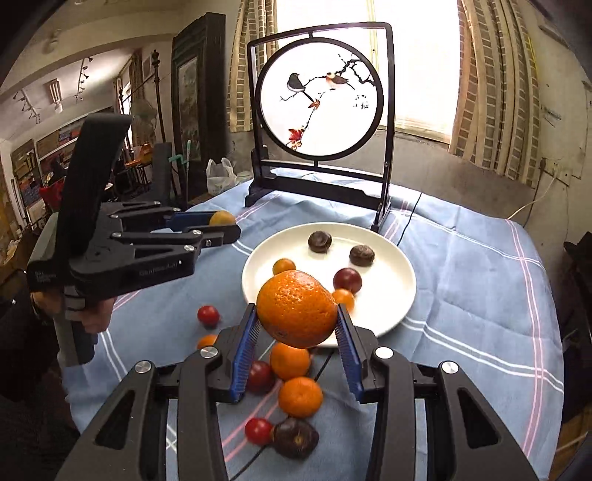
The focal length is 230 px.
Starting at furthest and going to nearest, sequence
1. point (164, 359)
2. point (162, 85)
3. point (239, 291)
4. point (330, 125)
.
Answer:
point (162, 85), point (330, 125), point (239, 291), point (164, 359)

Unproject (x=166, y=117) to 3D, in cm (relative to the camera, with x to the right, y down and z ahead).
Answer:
(-121.9, -124.3, 158.6)

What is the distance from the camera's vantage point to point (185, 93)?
4.291 ft

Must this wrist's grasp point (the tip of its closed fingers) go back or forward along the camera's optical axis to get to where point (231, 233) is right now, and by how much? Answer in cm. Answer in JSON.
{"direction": "forward", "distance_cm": 6.8}

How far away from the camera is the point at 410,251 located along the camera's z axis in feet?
1.33

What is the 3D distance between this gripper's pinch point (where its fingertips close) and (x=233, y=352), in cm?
5.9

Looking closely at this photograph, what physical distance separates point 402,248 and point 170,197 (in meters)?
2.09

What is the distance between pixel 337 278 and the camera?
0.31m

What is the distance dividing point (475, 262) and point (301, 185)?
446mm

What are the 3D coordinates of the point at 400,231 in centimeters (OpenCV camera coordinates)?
(22.4, -4.4, 46.2)

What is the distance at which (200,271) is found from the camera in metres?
0.38

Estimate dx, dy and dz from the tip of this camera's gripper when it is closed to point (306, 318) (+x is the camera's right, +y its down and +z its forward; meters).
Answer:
(0.003, -0.007, -0.030)

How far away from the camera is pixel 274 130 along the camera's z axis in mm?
499

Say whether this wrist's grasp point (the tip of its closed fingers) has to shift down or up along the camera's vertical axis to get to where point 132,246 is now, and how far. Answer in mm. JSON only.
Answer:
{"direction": "up", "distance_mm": 40}

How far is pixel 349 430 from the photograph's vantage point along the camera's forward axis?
170 millimetres

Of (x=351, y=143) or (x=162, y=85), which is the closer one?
(x=351, y=143)

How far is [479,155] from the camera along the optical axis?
1.982 ft

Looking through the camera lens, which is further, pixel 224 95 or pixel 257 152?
pixel 224 95

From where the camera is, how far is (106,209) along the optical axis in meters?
0.14

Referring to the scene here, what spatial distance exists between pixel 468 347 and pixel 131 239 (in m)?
0.39

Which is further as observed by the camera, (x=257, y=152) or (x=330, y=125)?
(x=257, y=152)

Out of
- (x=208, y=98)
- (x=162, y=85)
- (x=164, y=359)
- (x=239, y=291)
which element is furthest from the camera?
(x=162, y=85)

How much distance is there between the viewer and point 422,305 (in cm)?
29.8

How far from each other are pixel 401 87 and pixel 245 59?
2.823 feet

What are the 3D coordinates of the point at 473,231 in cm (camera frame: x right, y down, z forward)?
(44.0, -5.0, 44.3)

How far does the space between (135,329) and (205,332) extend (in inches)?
4.96

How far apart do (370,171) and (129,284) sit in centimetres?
121.4
